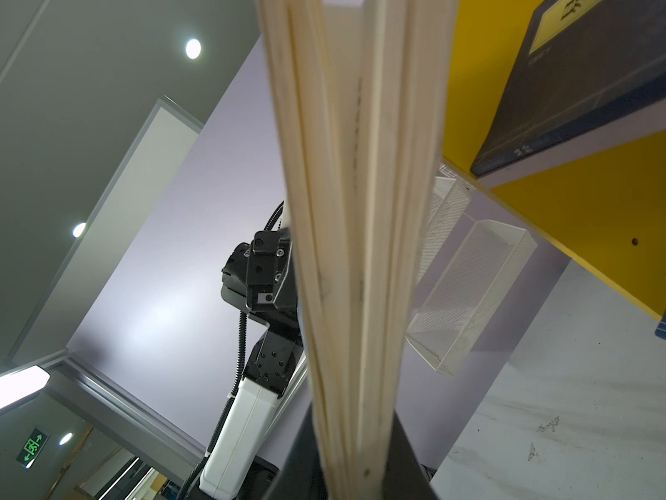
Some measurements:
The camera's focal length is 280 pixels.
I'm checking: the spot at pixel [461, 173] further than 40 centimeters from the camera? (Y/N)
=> N
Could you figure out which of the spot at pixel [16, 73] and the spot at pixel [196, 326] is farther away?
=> spot at pixel [16, 73]
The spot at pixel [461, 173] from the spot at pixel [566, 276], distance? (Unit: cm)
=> 60.1
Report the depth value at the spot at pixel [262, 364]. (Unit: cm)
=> 35.1
